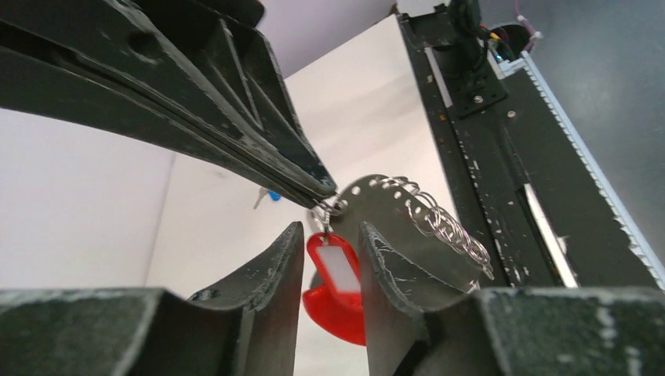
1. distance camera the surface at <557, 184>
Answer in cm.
38.7 centimeters.
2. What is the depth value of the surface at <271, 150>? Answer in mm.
121 millimeters.
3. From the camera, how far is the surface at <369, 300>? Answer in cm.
9.1 centimeters.
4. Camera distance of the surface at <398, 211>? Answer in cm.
16.7 centimeters.
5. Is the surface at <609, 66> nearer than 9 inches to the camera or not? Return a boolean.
False
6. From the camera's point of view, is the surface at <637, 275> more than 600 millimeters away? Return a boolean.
False
